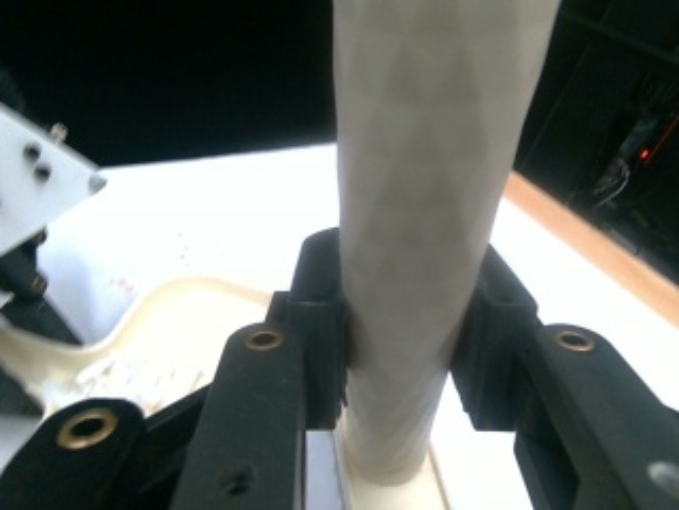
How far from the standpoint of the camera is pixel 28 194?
0.145 meters

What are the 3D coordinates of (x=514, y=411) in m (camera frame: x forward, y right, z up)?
(0.080, 0.031, -0.028)

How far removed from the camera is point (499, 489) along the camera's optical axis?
226mm

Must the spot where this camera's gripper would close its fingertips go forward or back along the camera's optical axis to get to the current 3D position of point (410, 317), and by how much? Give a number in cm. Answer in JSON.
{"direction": "back", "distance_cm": 3.4}

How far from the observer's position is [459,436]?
0.803 feet

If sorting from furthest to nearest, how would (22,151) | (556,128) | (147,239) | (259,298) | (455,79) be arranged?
(556,128)
(147,239)
(259,298)
(22,151)
(455,79)

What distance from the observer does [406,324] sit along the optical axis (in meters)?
0.079

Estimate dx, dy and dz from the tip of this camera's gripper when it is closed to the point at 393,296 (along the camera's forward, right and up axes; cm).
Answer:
(-3.7, -0.4, 0.0)

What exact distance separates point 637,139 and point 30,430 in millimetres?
1951

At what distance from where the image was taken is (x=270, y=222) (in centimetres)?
36.0

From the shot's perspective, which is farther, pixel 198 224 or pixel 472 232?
pixel 198 224

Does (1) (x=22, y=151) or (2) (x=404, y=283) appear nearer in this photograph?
(2) (x=404, y=283)

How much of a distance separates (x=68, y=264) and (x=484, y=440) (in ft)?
0.869

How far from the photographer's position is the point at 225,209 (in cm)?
36.2

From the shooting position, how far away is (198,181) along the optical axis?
1.264 feet

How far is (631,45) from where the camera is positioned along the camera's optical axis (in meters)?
0.931

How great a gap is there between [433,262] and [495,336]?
0.063ft

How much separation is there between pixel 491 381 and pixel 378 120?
0.050 m

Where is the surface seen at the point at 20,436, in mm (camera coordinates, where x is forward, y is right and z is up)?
(206, -140, -80)

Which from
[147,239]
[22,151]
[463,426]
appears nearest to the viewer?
[22,151]

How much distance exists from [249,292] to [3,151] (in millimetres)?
156

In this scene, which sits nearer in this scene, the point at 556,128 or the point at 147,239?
the point at 147,239

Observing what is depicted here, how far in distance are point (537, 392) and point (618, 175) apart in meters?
1.945

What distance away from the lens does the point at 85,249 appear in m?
0.301

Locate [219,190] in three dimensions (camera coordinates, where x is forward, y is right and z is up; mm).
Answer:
(380, -97, 53)

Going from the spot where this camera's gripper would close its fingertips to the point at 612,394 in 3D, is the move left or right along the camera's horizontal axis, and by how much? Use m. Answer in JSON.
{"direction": "right", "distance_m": 0.023}

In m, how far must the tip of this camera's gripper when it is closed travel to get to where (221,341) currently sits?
0.172
